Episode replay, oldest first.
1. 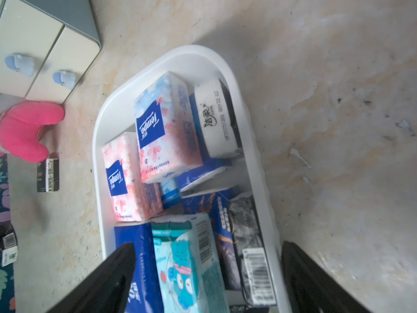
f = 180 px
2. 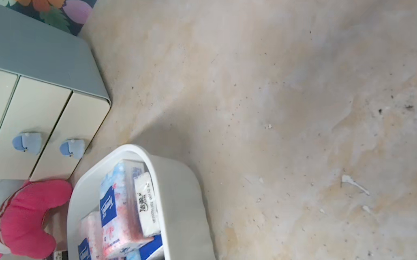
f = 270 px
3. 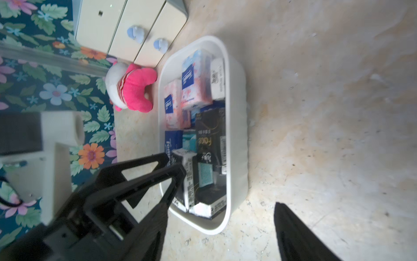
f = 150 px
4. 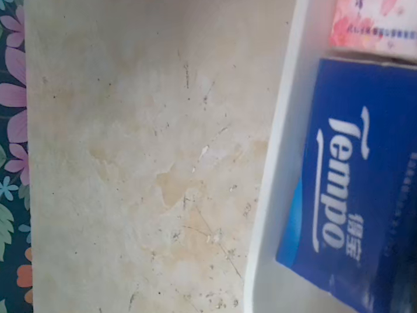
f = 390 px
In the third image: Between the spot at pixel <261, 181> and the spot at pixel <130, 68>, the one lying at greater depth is the spot at pixel <130, 68>.
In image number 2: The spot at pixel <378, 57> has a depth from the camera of eighteen centimetres.
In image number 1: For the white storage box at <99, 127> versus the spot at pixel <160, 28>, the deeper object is the spot at pixel <160, 28>.
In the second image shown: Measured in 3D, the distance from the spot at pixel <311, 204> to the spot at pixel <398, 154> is six centimetres.
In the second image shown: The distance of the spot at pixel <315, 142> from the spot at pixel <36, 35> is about thirty-eight centimetres.
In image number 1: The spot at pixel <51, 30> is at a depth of twenty-three centimetres.
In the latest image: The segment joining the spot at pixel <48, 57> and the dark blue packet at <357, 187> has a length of forty-four centimetres.
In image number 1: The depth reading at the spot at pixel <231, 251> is twelve centimetres.
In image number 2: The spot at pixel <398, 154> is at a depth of sixteen centimetres.
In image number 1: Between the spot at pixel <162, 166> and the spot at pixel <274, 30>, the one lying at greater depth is the spot at pixel <274, 30>.
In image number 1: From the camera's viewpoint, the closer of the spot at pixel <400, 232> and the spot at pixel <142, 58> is the spot at pixel <400, 232>.
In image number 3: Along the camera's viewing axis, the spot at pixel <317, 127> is sixteen centimetres out.
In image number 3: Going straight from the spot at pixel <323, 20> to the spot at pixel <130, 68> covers thirty-nine centimetres.
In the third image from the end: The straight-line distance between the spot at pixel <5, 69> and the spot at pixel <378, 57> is thirty-six centimetres.
